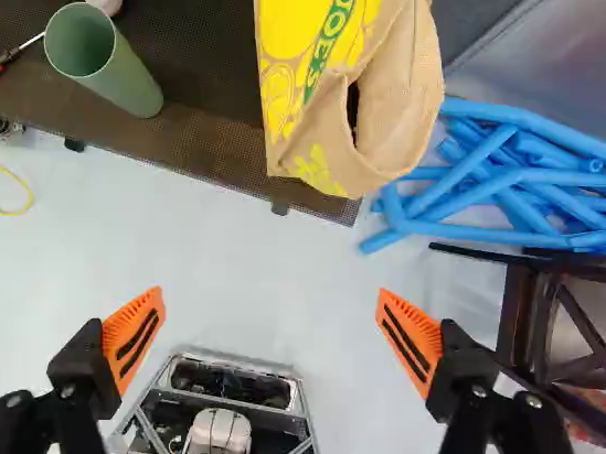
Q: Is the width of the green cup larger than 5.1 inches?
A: nope
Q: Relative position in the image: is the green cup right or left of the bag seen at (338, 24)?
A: left
